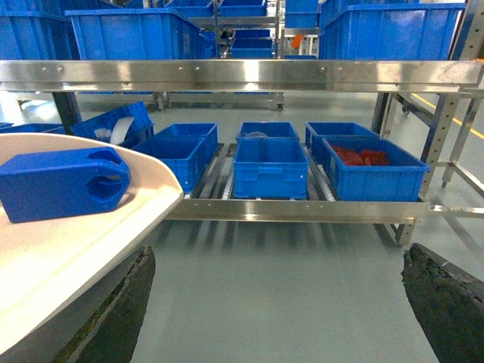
required vertical TCP shift to the tray seen at (68,257), wrist frame (cm; positive means up) = -8.4
the tray seen at (68,257) horizontal offset from tool tip (cm; count left as positive) = +14.1
the tray seen at (68,257) forward separation from the gripper tips along the approach axis (cm) = 8.6
